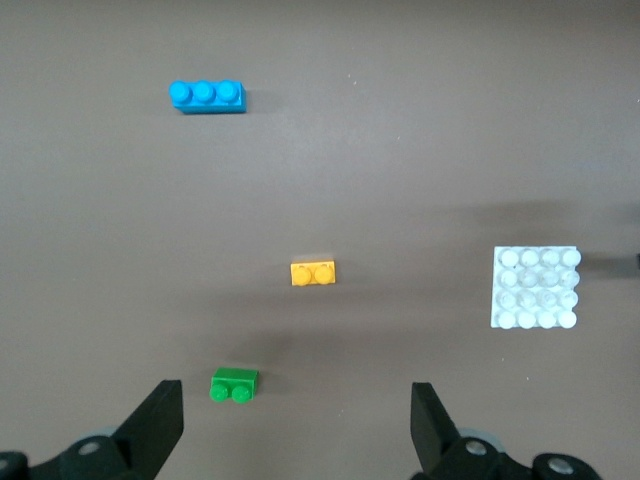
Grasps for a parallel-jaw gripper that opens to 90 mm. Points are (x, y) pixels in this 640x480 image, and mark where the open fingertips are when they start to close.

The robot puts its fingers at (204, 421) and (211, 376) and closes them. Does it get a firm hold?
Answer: No

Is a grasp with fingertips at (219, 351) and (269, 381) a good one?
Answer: No

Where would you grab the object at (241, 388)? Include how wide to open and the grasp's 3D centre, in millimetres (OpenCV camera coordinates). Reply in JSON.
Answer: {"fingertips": [[230, 405], [240, 360]], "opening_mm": 74, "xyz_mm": [-132, 210, 582]}

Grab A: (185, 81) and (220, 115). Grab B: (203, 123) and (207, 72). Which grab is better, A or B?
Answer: B

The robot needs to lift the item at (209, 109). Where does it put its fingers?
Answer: [[209, 78], [211, 117]]

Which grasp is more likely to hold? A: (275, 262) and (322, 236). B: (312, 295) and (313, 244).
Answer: B

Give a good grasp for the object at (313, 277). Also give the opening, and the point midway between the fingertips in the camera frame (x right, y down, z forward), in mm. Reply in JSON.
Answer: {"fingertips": [[312, 253], [313, 287]], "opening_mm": 50, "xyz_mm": [-15, 38, 570]}

